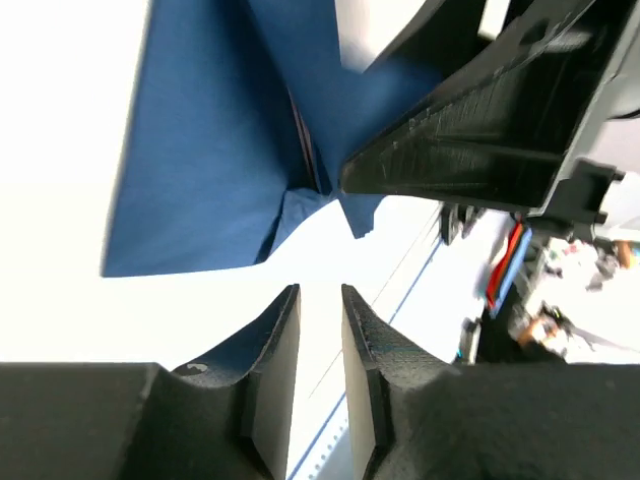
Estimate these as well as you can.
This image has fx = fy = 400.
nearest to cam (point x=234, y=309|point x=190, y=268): point x=190, y=268
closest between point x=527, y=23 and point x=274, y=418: point x=274, y=418
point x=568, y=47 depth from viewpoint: 13.0 cm
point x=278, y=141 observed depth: 20.1 cm
